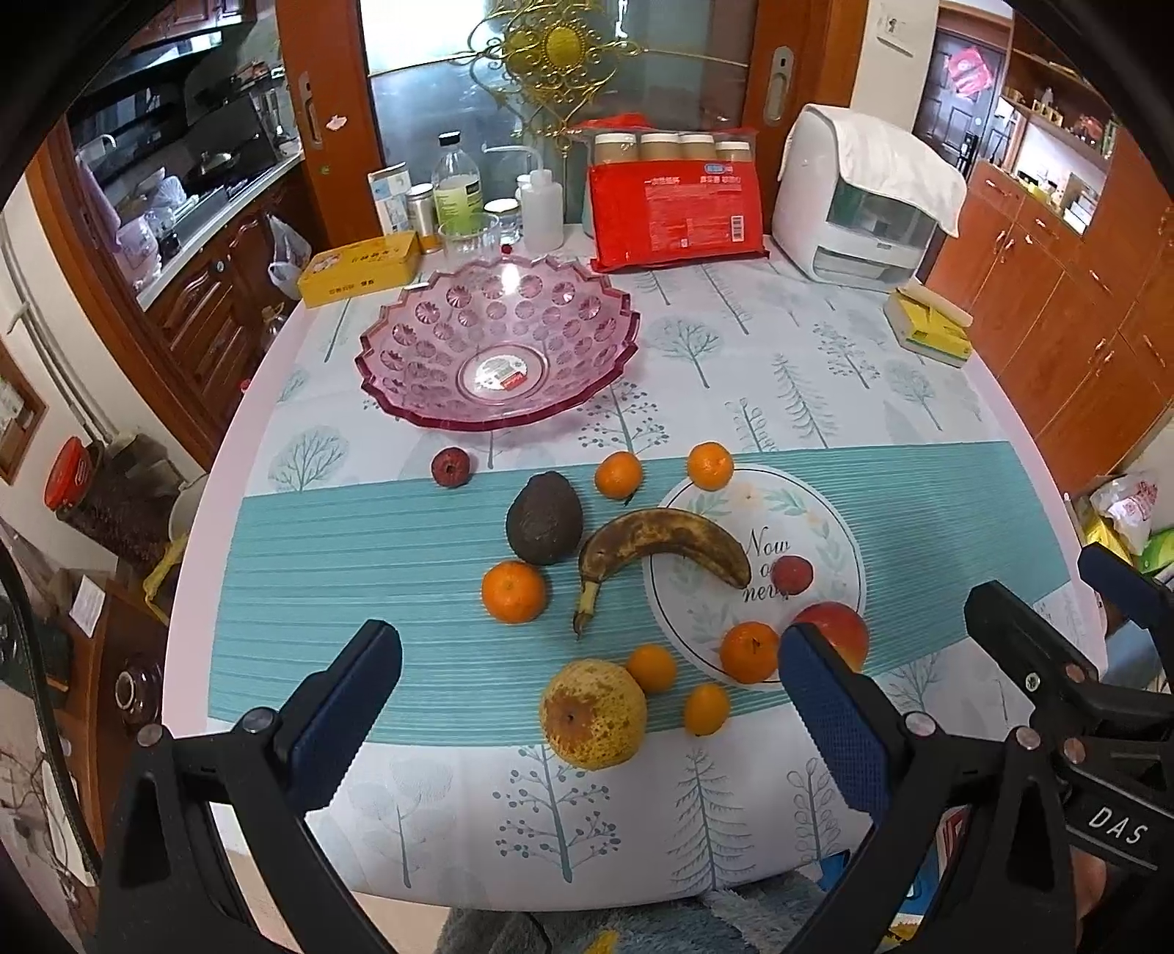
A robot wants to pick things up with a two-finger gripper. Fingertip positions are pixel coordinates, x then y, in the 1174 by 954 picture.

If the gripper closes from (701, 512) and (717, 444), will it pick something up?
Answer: Yes

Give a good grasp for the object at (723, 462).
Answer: [[659, 464], [750, 471]]

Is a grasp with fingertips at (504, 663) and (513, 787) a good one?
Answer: No

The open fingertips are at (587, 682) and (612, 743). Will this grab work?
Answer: No

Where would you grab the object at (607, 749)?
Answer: [[531, 687], [657, 743]]

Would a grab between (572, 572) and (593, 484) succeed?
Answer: No

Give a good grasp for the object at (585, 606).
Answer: [[656, 587], [668, 498]]

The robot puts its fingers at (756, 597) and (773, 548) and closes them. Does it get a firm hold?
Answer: No

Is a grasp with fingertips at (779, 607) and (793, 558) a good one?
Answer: Yes

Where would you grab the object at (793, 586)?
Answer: [[781, 550], [795, 611]]

